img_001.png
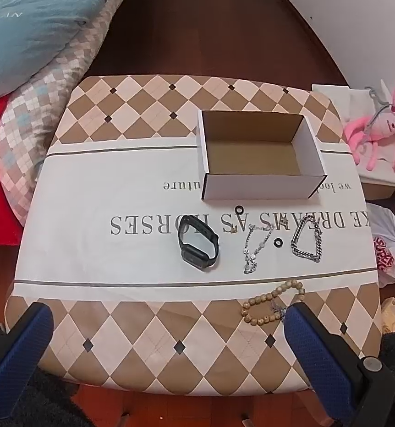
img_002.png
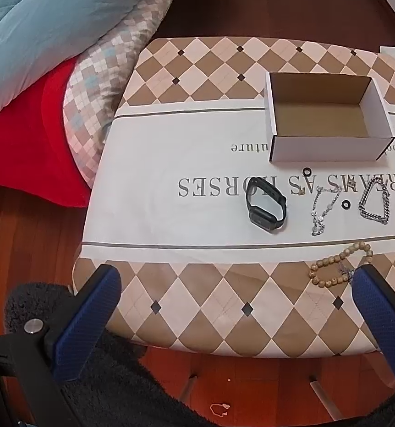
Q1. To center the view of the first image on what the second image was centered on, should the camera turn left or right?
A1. Left.

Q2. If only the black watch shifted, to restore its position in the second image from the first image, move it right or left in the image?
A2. Right.

